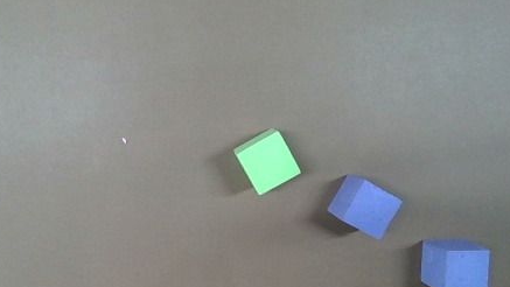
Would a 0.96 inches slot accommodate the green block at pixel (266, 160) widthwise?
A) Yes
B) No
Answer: B
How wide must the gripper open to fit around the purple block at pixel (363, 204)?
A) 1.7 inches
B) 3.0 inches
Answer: B
